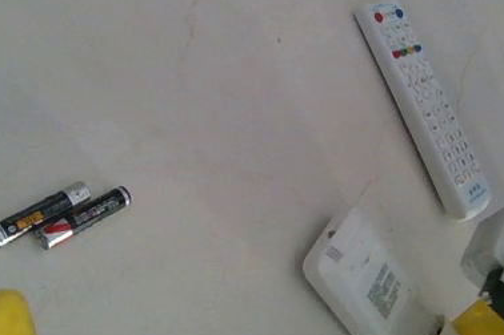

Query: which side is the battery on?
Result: left
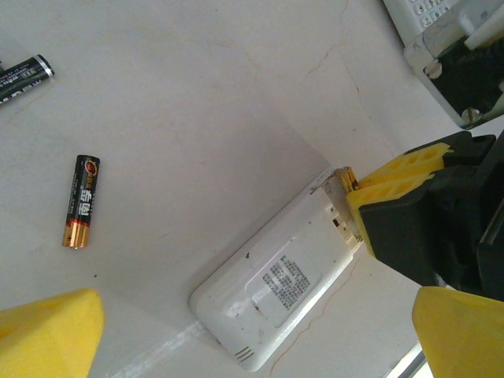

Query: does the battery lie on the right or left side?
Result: left
